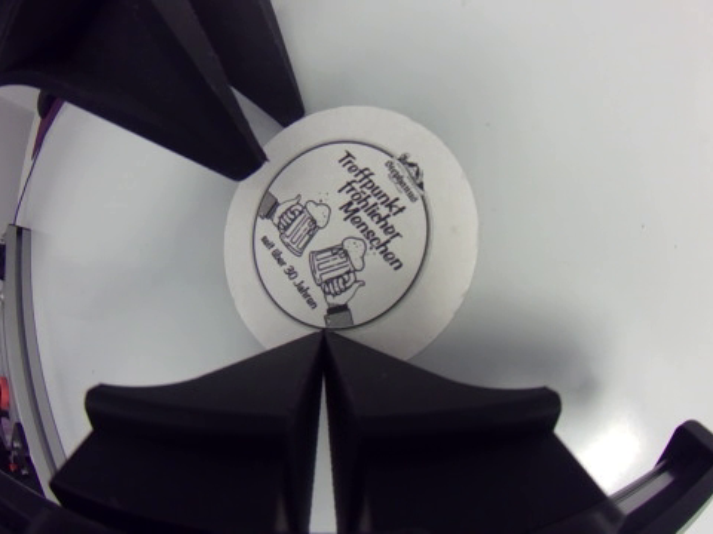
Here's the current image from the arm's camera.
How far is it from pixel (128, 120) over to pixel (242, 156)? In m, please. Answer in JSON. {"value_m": 0.033}
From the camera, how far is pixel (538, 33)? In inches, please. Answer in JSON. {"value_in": 4.0}
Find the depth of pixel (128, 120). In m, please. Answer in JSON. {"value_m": 0.065}
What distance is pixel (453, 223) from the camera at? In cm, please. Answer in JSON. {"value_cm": 11.9}
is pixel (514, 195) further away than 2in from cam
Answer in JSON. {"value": true}
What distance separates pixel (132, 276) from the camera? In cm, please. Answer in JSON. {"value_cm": 16.8}
